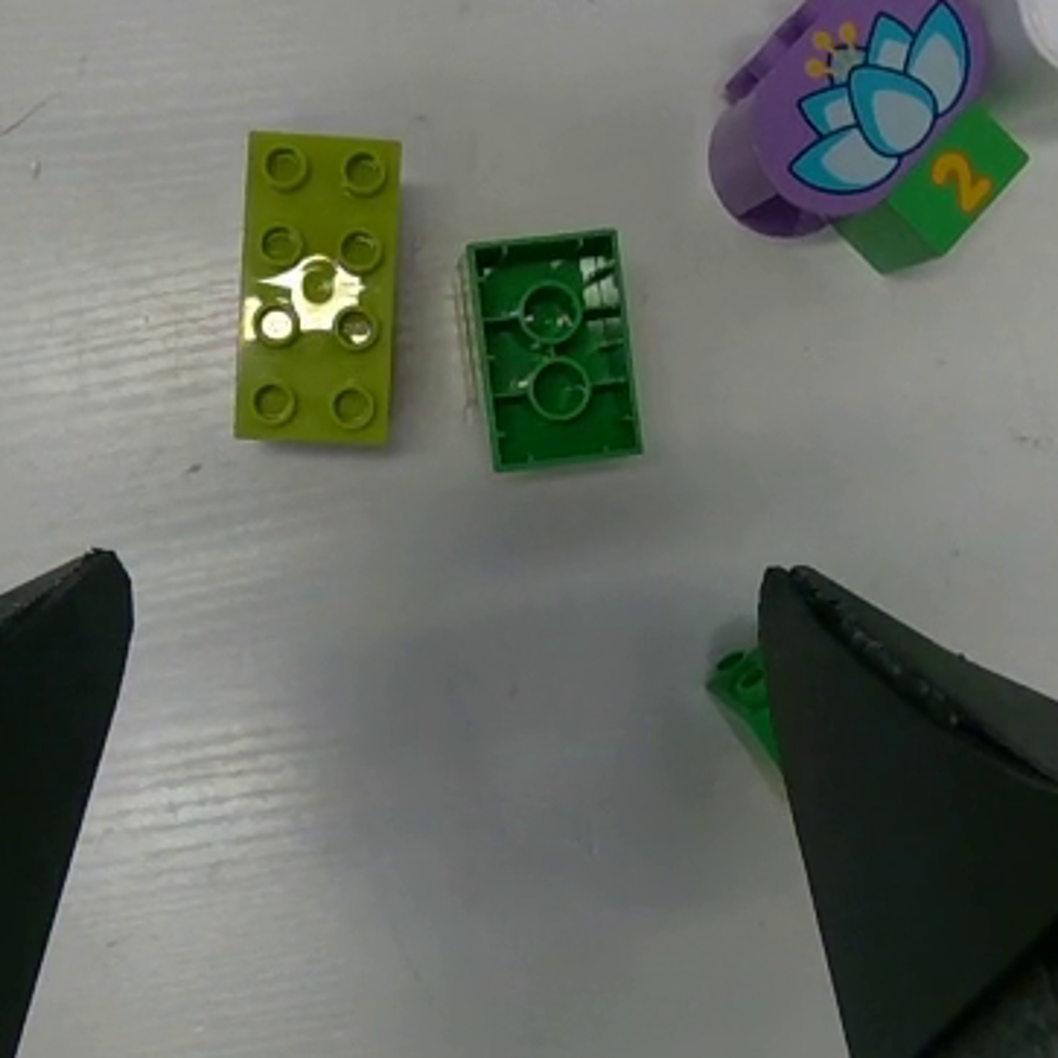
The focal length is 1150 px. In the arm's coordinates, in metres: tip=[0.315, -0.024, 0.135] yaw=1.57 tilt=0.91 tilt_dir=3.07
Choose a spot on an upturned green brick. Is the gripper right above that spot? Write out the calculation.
Upturned green brick: at (555, 348)
Spot straight below the gripper: (415, 533)
Gap right in the picture ≈ 0.028 m
Gap up in the picture ≈ 0.041 m
Picture right, in the arm's axes = (cos(yaw), sin(yaw)) = (cos(1.57), sin(1.57)) = (0.001, 1.000)
Picture up, in the arm's axes = (-sin(yaw), cos(yaw)) = (-1.000, 0.001)
Move = gap right * picture right + gap up * picture up = 0.028 * (0.001, 1.000) + 0.041 * (-1.000, 0.001) = (-0.041, 0.028) m
Goal = tip + move = (0.315, -0.024) + (-0.041, 0.028) = (0.274, 0.004) m
Distance to move = sqrt((-0.041)^2 + 0.028^2) = 0.050 m
Lined up (within 0.02 m)? 0.050 >= 0.02, so no
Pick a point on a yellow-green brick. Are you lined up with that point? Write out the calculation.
Yellow-green brick: at (322, 287)
Spot straight below the gripper: (415, 533)
Gap right in the picture ≈ -0.021 m
Gap up in the picture ≈ 0.052 m
Picture right, in the arm's axes = (cos(yaw), sin(yaw)) = (cos(1.57), sin(1.57)) = (0.001, 1.000)
Picture up, in the arm's axes = (-sin(yaw), cos(yaw)) = (-1.000, 0.001)
Move = gap right * picture right + gap up * picture up = -0.021 * (0.001, 1.000) + 0.052 * (-1.000, 0.001) = (-0.052, -0.021) m
Goal = tip + move = (0.315, -0.024) + (-0.052, -0.021) = (0.263, -0.045) m
Distance to move = sqrt((-0.052)^2 + (-0.021)^2) = 0.056 m
Lined up (within 0.02 m)? 0.056 >= 0.02, so no
